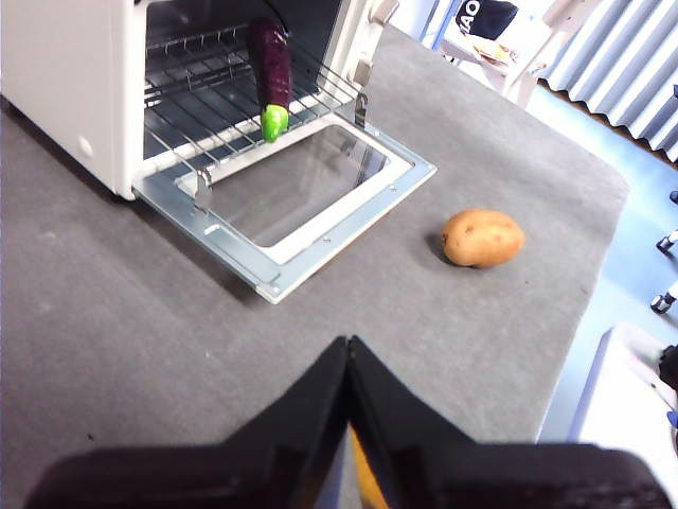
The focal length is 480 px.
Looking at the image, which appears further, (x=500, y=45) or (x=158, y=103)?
(x=500, y=45)

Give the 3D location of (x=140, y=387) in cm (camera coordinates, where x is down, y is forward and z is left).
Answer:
(9.3, 33.8, 14.4)

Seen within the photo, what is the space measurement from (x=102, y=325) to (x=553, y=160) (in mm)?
693

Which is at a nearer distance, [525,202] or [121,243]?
[121,243]

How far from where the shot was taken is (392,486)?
0.071 meters

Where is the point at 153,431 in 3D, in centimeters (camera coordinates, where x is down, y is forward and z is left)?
(11.7, 32.2, 12.9)

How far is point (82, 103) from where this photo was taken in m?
0.365

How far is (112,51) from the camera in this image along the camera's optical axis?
1.031 feet

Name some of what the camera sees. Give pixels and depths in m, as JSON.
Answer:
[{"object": "potato", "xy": [484, 239], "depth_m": 0.500}]

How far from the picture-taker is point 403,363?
0.422 m

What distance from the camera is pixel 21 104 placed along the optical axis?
1.394ft

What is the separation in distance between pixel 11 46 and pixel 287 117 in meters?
0.237

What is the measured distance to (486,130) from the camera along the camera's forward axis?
2.528ft

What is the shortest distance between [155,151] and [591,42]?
10.291 ft

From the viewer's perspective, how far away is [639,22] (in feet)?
8.804

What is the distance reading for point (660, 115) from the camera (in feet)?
9.425

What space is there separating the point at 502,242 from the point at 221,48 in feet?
1.363

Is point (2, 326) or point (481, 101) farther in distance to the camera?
point (481, 101)
